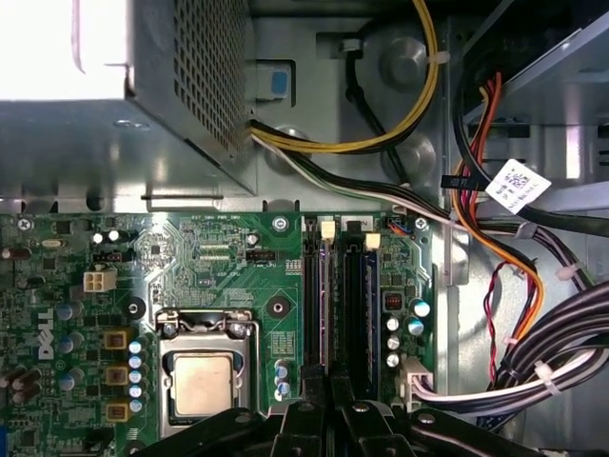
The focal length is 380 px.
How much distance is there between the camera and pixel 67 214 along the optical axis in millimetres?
195

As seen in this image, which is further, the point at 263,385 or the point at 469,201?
the point at 263,385

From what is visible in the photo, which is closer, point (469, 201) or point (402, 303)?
point (469, 201)

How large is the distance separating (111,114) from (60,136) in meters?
0.02

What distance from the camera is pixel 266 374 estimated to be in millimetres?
194

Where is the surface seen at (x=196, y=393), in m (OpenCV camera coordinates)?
(-0.053, 0.081, 0.189)

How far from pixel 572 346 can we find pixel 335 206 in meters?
0.12

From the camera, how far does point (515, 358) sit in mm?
142

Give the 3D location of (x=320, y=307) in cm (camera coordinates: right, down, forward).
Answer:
(0.9, 3.7, 18.7)

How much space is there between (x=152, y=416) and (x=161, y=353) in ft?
0.12

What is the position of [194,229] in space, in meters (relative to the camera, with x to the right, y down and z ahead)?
(-0.056, -0.001, 0.196)

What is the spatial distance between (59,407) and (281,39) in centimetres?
22.8

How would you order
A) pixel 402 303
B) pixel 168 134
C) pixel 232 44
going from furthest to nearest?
1. pixel 402 303
2. pixel 232 44
3. pixel 168 134

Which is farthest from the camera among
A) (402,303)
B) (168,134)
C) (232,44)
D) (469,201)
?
(402,303)

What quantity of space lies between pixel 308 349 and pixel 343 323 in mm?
23

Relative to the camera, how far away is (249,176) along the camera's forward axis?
0.587 feet

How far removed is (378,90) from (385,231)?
7.7cm

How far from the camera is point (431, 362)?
0.19m

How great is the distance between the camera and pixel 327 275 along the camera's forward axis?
0.18 meters

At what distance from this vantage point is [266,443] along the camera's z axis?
98 millimetres

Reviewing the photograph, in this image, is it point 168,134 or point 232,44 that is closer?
point 168,134

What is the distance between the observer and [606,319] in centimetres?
12.9

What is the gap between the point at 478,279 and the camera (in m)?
0.20
